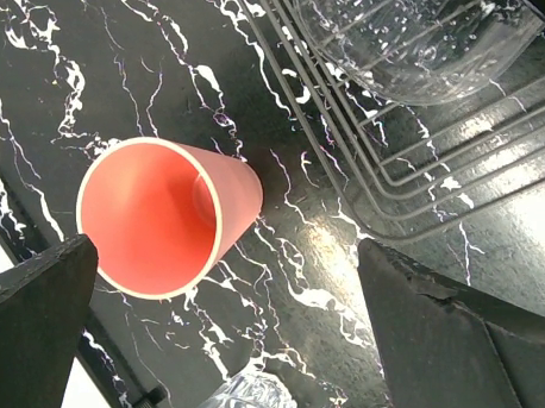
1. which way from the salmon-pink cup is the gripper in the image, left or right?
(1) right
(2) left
1
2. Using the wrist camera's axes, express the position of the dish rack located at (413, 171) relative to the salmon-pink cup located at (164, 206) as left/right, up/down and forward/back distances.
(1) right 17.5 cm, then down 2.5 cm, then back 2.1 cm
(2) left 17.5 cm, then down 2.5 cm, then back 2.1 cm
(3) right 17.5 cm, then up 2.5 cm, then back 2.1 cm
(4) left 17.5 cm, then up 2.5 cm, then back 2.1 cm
3
